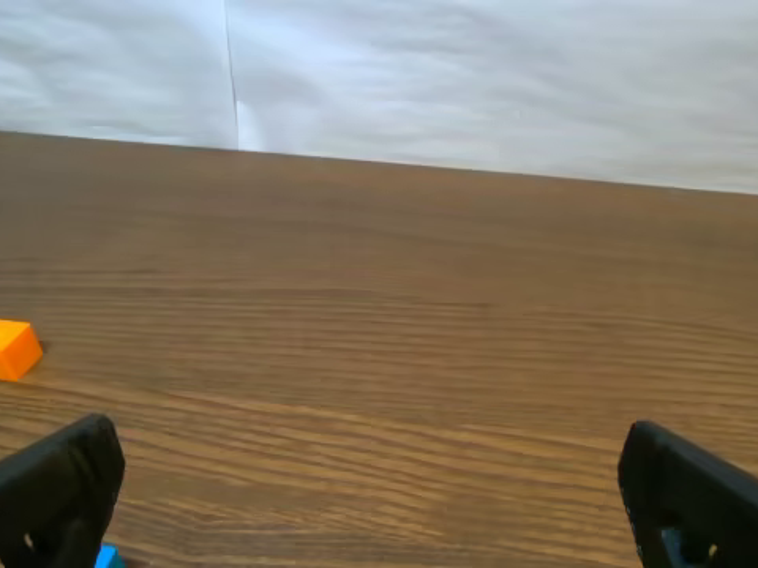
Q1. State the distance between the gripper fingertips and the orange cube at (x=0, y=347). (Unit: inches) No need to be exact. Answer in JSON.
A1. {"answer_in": 12}

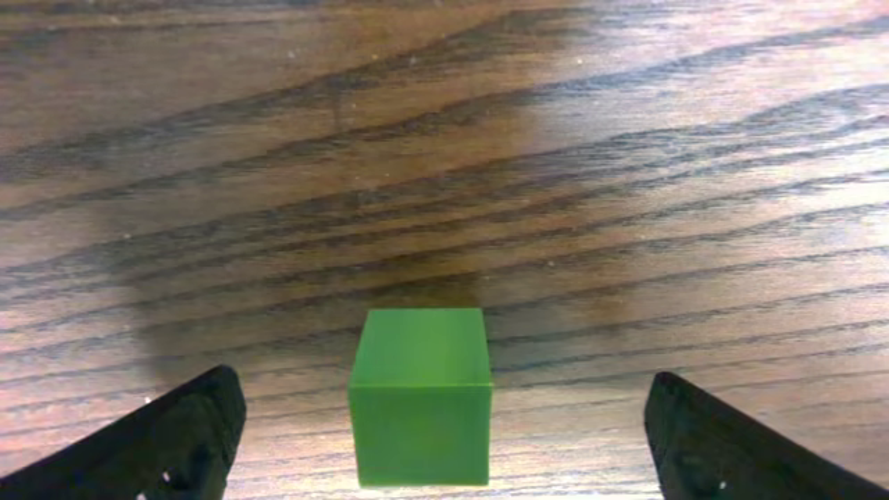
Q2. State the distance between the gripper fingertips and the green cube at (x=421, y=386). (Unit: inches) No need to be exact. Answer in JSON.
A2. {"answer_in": 1}

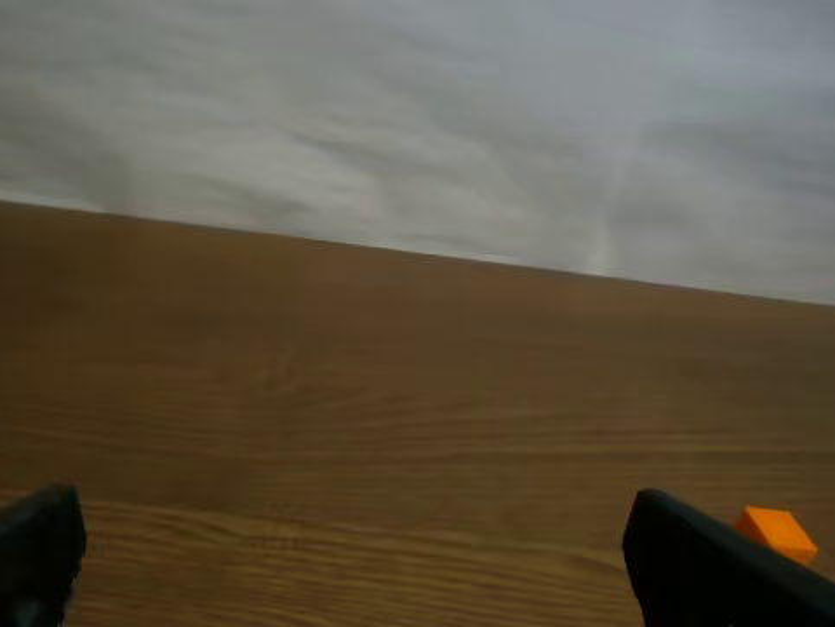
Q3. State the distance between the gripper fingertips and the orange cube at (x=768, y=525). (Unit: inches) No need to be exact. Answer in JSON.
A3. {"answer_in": 13}

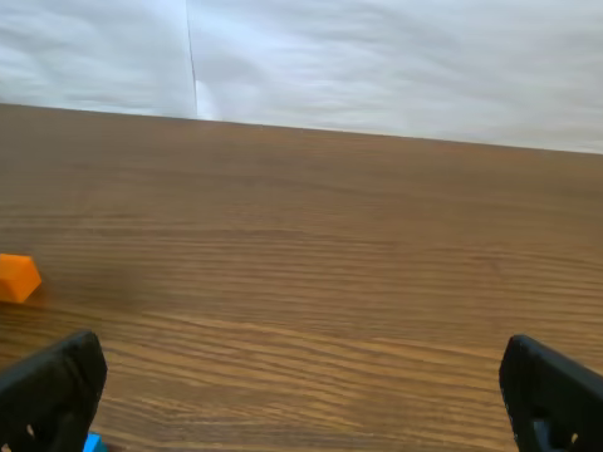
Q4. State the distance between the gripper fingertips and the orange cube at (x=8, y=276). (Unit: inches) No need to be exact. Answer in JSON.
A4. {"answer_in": 12}

